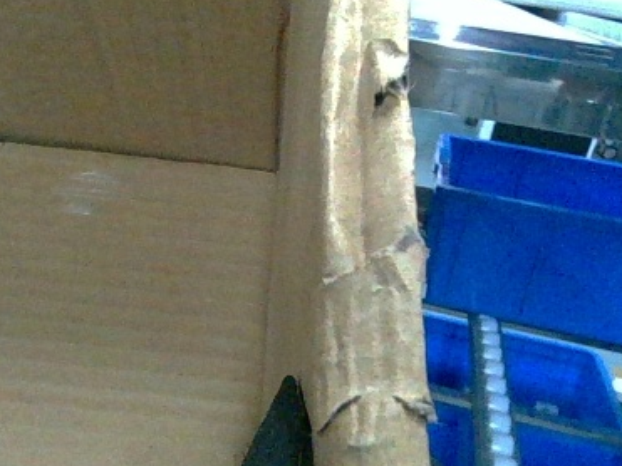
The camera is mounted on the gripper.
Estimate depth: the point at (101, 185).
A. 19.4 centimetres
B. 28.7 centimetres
B
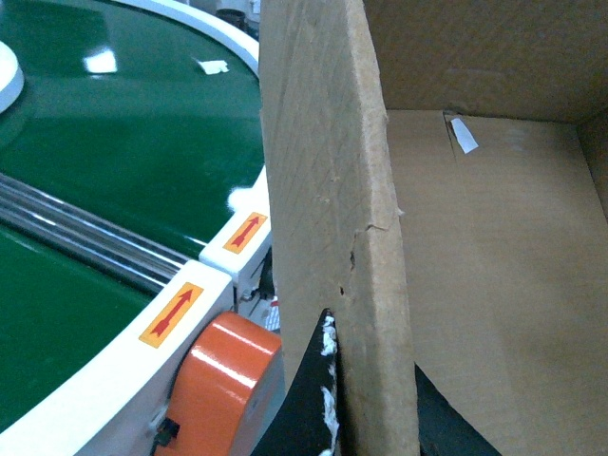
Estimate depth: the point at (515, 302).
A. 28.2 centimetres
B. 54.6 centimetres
A
